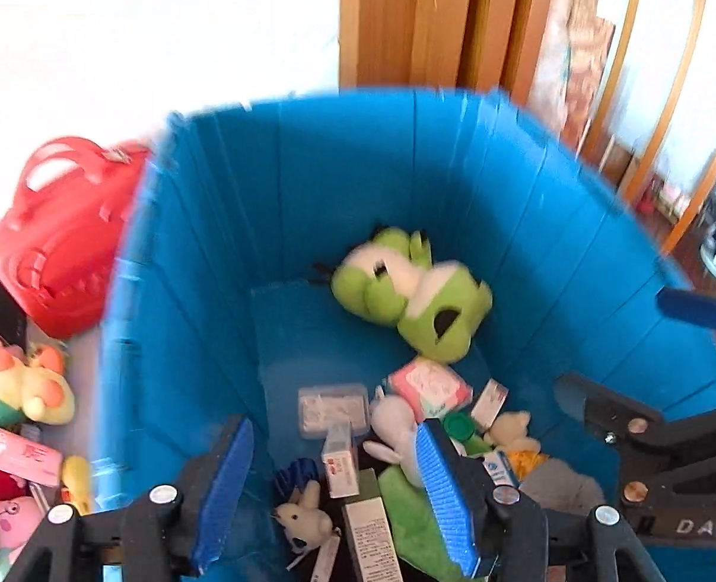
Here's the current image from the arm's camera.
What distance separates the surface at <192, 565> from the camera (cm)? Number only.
5.4
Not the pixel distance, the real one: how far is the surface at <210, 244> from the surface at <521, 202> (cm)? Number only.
32.3
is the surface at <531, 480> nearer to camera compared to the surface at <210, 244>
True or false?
true
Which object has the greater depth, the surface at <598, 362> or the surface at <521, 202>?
surface at <521, 202>
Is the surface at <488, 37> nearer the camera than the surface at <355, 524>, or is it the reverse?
surface at <355, 524>
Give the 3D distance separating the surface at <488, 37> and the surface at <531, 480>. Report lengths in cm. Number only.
70.7
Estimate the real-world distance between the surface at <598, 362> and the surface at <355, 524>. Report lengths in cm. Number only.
26.5
